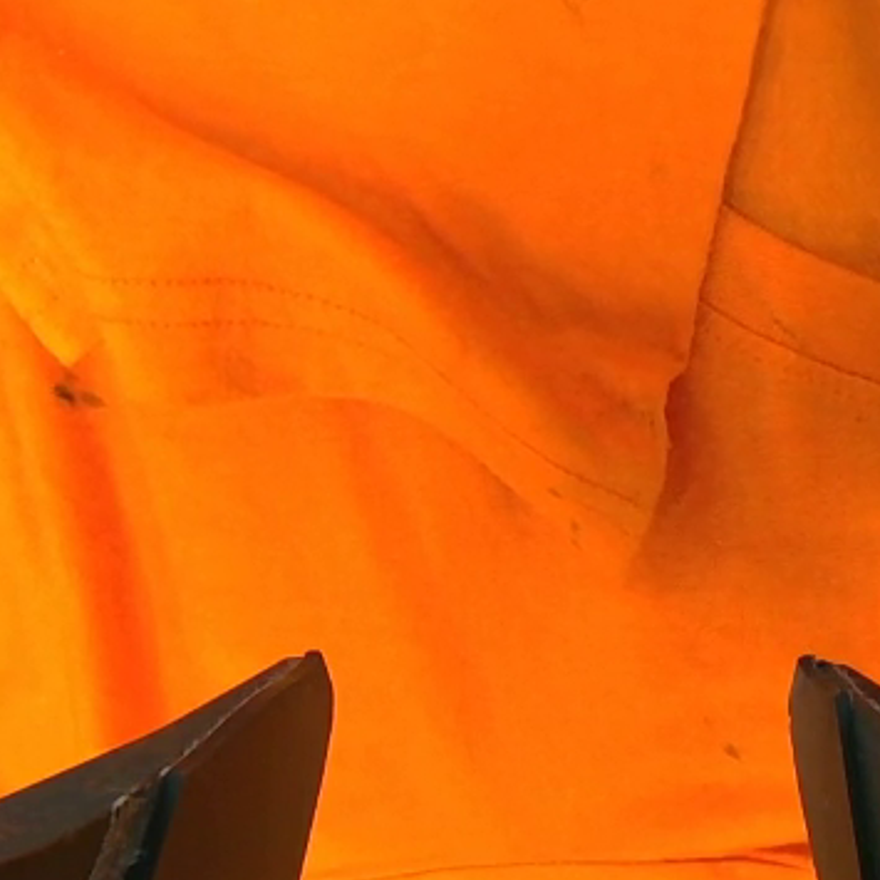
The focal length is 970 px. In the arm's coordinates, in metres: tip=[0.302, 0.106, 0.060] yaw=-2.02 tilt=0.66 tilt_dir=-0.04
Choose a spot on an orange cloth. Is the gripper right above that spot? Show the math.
Orange cloth: pixel (561, 353)
Where the gripper would land: (630, 605)
Gap right in the image ≈ -0.012 m
Gap up in the image ≈ 0.048 m
Image right, in the arm's axes = (cos(yaw), sin(yaw)) = (cos(-2.02), sin(-2.02)) = (-0.434, -0.901)
Image up, in the arm's axes = (-sin(yaw), cos(yaw)) = (0.901, -0.434)
Move = gap right * image right + gap up * image up = -0.012 * (-0.434, -0.901) + 0.048 * (0.901, -0.434) = (0.048, -0.010) m
New position = tip + move = (0.302, 0.106) + (0.048, -0.010) = (0.350, 0.096) m
Length of the move = sqrt(0.048^2 + (-0.010)^2) = 0.049 m
Lined up (within 0.02 m)? 0.049 >= 0.02, so no
